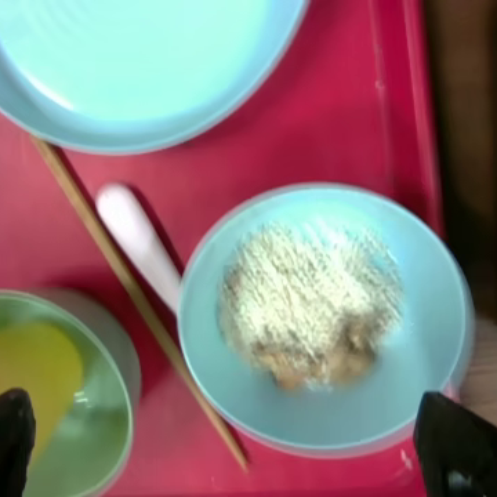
**Question:** How far to the left or right of where the gripper is pointing is the pale green bowl at (x=79, y=467) (centimetres)?
**Answer:** 8.1 cm left

**Question:** How far is the pale green bowl at (x=79, y=467) in front of your fingers, counting only the direction they point (centimetres)?
**Answer:** Approx. 10.4 cm

**Question:** For the pale green bowl at (x=79, y=467), give the up-or-down offset from the gripper's boresight in the wrist image. (in centimetres)
**Answer:** 14.5 cm down

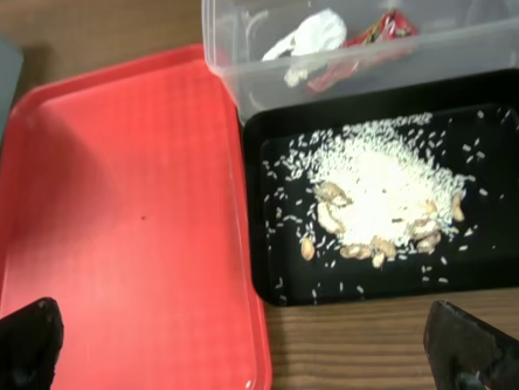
**Question:** How far to the left or right of where the gripper is pointing is the red wrapper (centimetres)?
**Answer:** 15.9 cm right

**Question:** How far is the red wrapper in front of your fingers, counting only the direction they point (centimetres)?
**Answer:** Approx. 36.4 cm

**Question:** For the red wrapper, give the up-or-down offset from the gripper's boresight in the wrist image. (in centimetres)
**Answer:** 5.0 cm up

